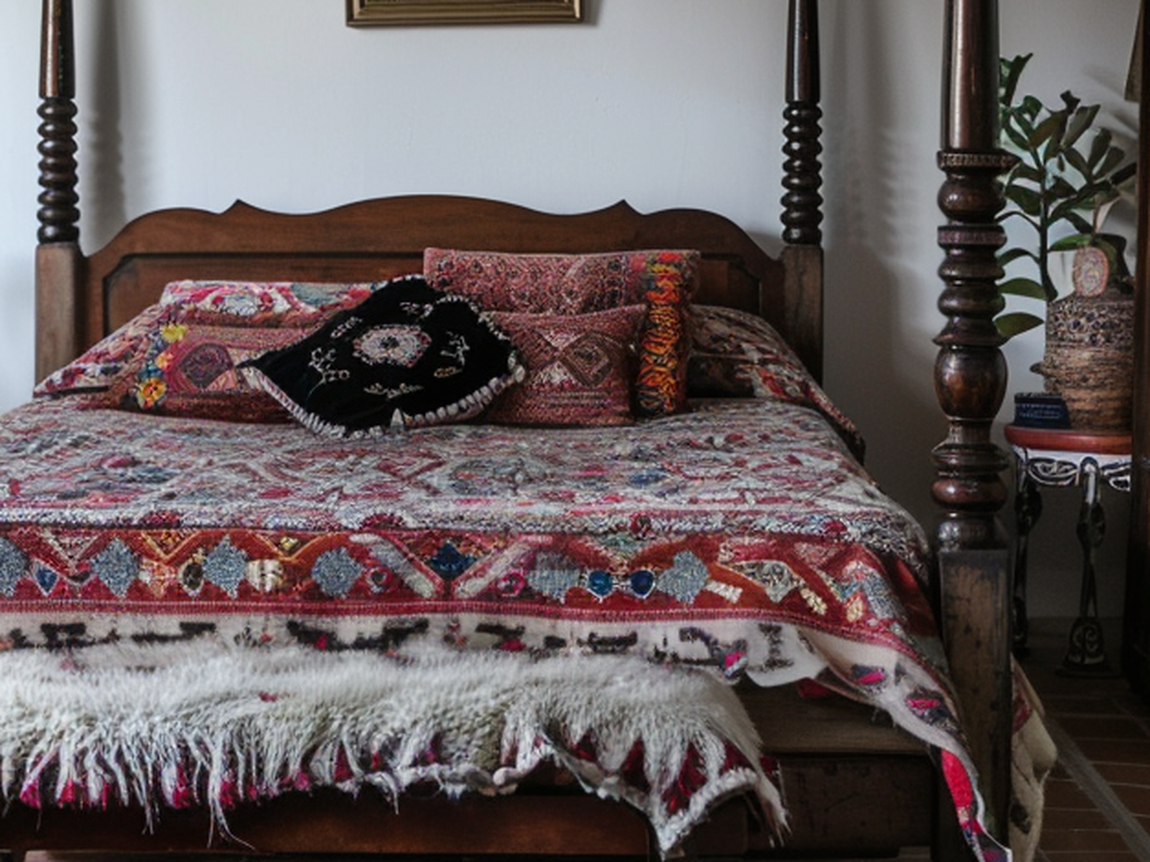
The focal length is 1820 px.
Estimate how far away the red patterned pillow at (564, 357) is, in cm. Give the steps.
Endpoints: (490, 319), (645, 319)
Real size ≈ 35.0 cm
Size in pixels = 645 - 490 = 155 px
Depth = focal length · real size / size in pixels = 1820 · 35.0 / 155 = 411.0 cm
